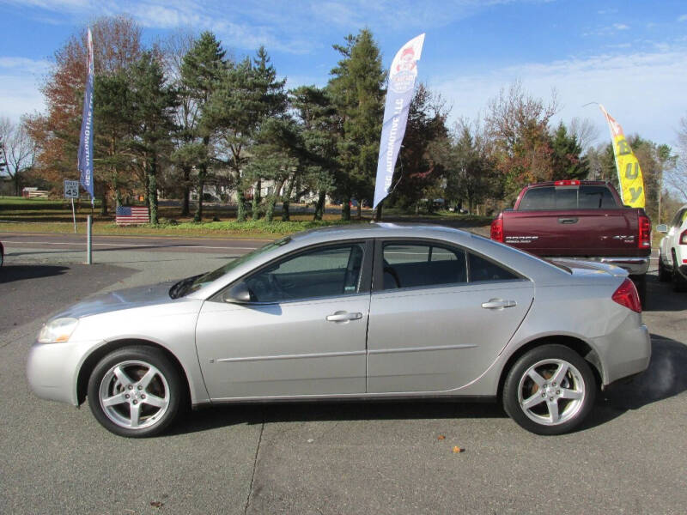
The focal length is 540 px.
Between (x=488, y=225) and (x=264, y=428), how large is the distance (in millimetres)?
30523

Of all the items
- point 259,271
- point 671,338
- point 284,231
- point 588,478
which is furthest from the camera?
point 284,231

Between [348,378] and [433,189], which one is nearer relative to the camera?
[348,378]

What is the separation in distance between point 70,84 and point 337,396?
41719 mm

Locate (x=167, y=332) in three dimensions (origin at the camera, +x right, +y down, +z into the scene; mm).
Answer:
(-1220, 522, 3727)

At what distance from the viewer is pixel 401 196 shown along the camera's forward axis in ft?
134

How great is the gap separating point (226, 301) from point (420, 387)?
1511mm

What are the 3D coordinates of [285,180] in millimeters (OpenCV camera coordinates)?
(-3198, -4241, 29609)

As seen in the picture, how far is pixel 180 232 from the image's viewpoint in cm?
2748

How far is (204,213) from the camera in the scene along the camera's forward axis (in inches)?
1832

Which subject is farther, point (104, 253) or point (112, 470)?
point (104, 253)

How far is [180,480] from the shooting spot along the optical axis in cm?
328

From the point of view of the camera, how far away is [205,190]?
59938mm

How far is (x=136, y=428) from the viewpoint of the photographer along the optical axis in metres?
3.82

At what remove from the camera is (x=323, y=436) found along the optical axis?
3855 mm

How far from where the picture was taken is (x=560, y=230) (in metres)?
7.53

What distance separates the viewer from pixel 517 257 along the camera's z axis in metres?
4.04

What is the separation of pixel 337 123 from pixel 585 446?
102 feet

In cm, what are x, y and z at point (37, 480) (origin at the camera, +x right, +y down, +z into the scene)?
(-187, 136, 328)

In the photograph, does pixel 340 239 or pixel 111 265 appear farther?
pixel 111 265

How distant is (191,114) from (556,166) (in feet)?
81.6

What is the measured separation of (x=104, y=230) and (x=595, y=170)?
61405 millimetres

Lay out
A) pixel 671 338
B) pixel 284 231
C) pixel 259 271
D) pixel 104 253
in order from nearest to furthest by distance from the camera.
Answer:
pixel 259 271
pixel 671 338
pixel 104 253
pixel 284 231
